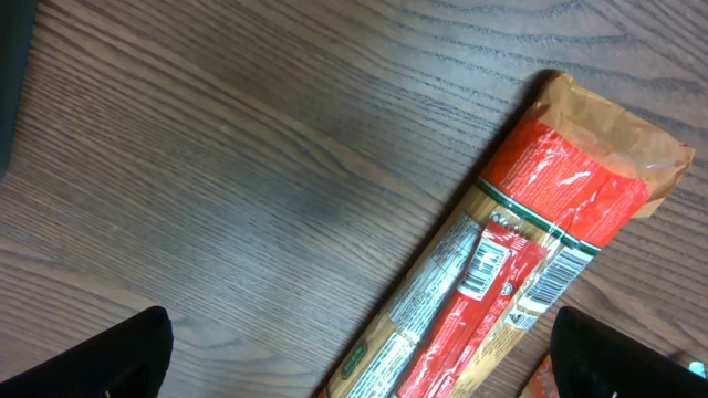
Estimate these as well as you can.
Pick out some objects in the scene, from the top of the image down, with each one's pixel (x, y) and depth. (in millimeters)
- red plastic package: [579, 165], 178 mm
- red spaghetti package: [502, 259], 190 mm

